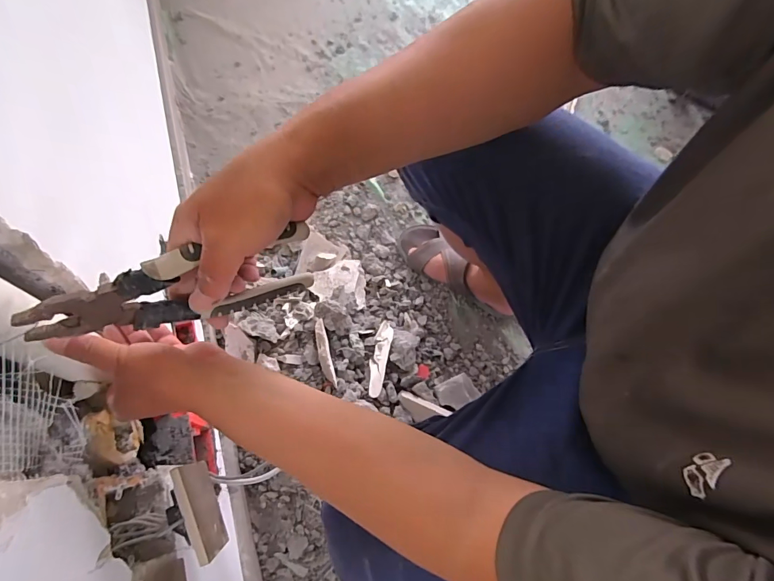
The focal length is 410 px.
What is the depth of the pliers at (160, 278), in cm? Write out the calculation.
Edge pixels: (26, 333), (312, 276)
True size across the line of sight ≈ 20.6 cm
Size in the image = √((312 - 26)² + (333 - 276)²) = 292 px
Distance = focal length × true size / size in the image = 410 × 20.6 / 292 = 28.9 cm
